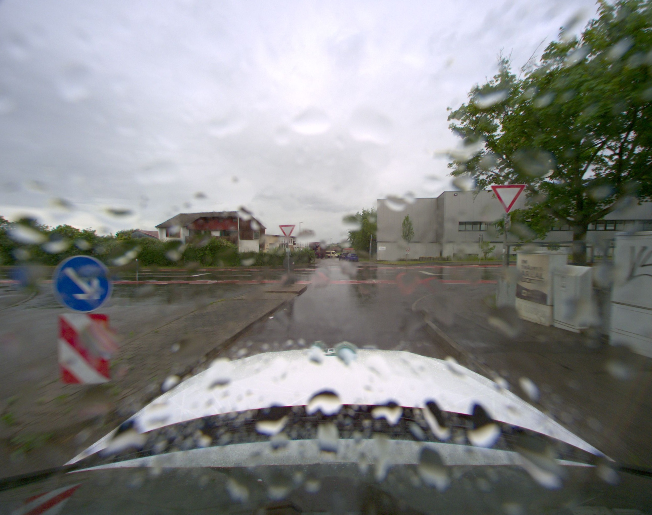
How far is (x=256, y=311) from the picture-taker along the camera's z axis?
21.4ft

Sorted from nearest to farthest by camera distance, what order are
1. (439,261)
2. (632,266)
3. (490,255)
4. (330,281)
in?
(632,266) → (330,281) → (439,261) → (490,255)

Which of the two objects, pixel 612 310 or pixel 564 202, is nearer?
pixel 612 310

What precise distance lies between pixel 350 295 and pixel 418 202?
3657cm

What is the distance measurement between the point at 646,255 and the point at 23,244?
176 ft

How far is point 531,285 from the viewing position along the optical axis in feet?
15.8

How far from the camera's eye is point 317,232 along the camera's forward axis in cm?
1238

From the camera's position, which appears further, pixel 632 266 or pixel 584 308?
pixel 584 308

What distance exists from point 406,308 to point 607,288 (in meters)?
4.09

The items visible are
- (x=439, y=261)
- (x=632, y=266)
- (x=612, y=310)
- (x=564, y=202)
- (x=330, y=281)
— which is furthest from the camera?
(x=439, y=261)

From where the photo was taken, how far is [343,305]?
7.61 meters

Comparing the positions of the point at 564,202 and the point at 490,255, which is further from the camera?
the point at 490,255

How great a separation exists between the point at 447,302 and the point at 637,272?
4.63m

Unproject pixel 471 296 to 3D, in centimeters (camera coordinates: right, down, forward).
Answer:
(513, 145, 890)

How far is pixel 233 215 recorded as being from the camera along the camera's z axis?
38.7m

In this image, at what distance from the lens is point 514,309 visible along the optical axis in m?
5.36

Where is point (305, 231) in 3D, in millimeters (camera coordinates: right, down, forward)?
(-1275, -1219, 12230)

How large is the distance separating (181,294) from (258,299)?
554 cm

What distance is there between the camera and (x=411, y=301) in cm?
817

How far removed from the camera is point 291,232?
12.2 metres

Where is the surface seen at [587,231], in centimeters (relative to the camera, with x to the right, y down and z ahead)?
(885, -85, 840)

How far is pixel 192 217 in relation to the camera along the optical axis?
41.0 meters

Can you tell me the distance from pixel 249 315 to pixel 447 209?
36.8 metres
